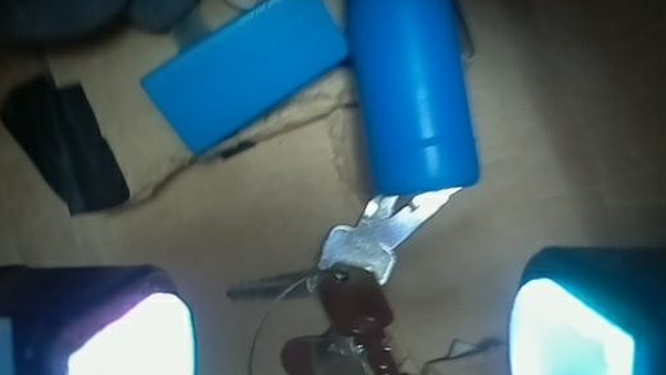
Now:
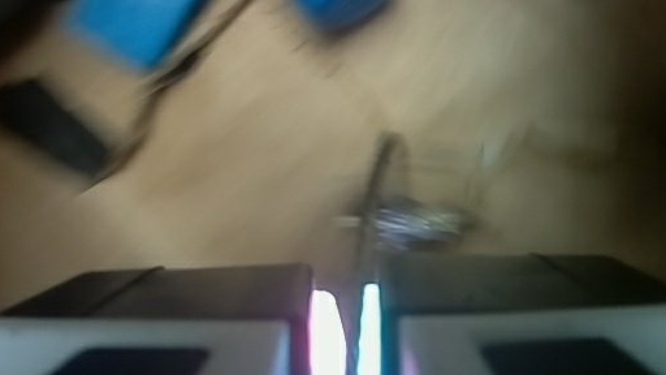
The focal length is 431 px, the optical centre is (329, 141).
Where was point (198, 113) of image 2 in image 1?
[215, 196]
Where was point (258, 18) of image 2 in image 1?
[313, 136]
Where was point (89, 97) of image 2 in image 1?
[114, 132]
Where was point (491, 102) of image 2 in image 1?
[486, 306]
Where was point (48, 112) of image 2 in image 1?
[66, 127]
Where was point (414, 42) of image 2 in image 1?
[444, 224]
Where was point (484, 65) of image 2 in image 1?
[495, 272]
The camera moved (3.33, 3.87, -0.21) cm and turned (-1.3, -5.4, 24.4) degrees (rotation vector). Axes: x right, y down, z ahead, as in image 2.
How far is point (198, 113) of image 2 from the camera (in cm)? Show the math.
Match in image 1: (215, 196)
Lens distortion: small
With the camera's turn undone = (215, 196) rotated by (1.3, 5.4, -24.4) degrees = (287, 218)
Shift in y = 218 - 113 = 105 px
Pixels from centre = 218 - 141 = 77 px
Depth = (focal length * move down - pixels from centre * move ahead) / shift = (431 * 3.87 - 77 * (-0.21)) / 105 = (1667.97 - (-16.17)) / 105 = 1684.14 / 105 = 16.0 cm
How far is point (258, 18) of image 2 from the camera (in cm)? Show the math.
Match in image 1: (313, 136)
Lens distortion: small
With the camera's turn undone = (313, 136) rotated by (1.3, 5.4, -24.4) degrees = (350, 125)
Shift in y = 125 - 18 = 107 px
Pixels from centre = 125 - 141 = -16 px
Depth = (focal length * move down - pixels from centre * move ahead) / shift = (431 * 3.87 - (-16) * (-0.21)) / 107 = (1667.97 - 3.36) / 107 = 1664.61 / 107 = 15.6 cm
